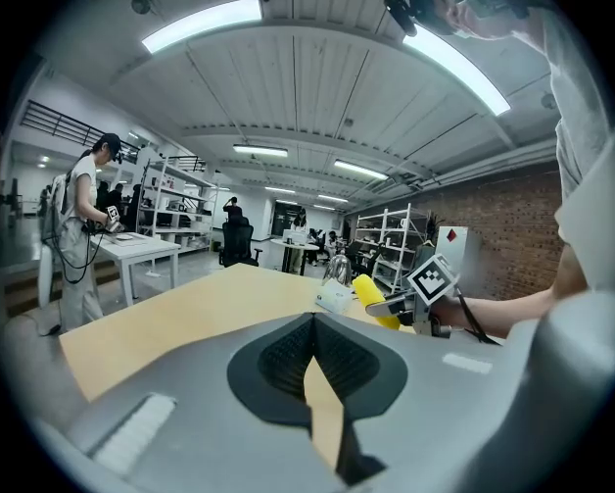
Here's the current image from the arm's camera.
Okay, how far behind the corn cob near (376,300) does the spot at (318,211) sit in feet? 15.8 ft farther.
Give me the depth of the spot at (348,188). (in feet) It's 15.1 ft away.
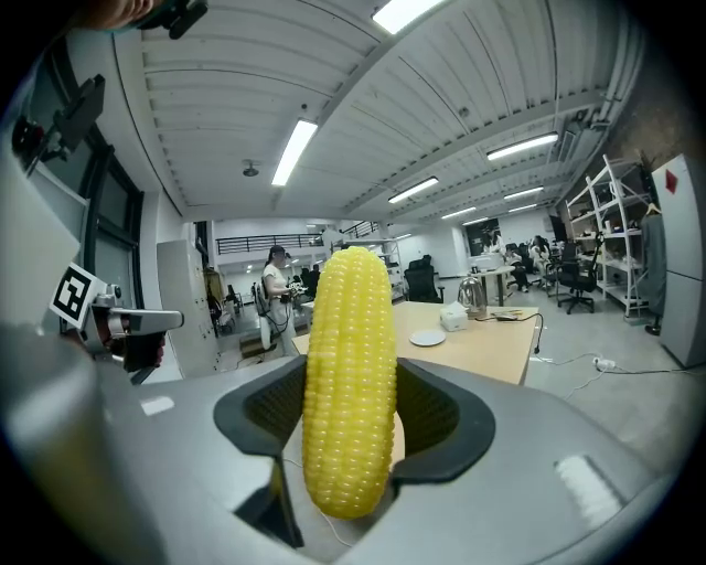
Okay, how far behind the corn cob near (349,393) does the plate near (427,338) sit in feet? 1.9 ft farther.
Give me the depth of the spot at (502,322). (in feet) It's 1.9 ft away.
